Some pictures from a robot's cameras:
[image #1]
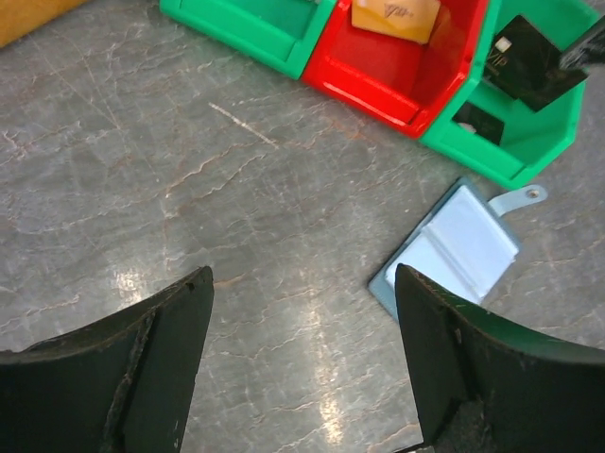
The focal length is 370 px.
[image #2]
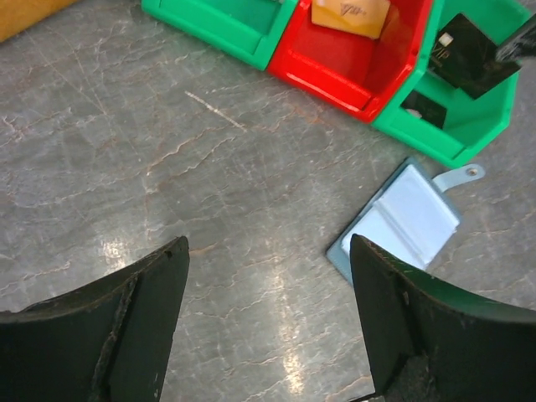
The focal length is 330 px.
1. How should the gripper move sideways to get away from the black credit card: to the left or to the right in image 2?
Left.
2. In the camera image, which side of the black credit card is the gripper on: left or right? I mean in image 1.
Left.
